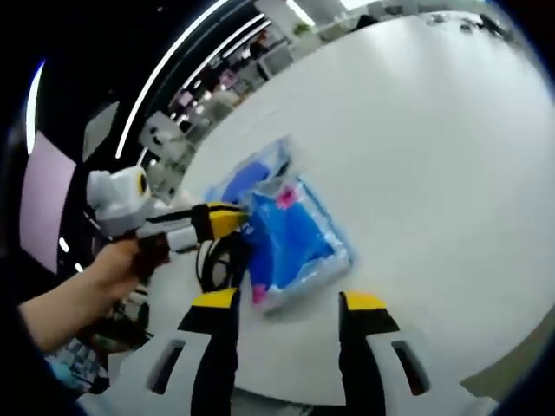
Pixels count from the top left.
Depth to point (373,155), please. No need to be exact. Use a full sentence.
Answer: The distance between the lens and point (373,155) is 17 cm.
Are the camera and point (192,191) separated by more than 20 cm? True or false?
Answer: true
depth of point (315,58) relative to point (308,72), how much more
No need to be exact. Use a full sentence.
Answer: Along the optical axis, point (315,58) lies beyond point (308,72) by 8 cm.
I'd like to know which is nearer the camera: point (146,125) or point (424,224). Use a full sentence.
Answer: In the comparison between point (146,125) and point (424,224), the closer to the camera is point (424,224).
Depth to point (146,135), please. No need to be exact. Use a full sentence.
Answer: From the lens, point (146,135) is about 338 cm away.
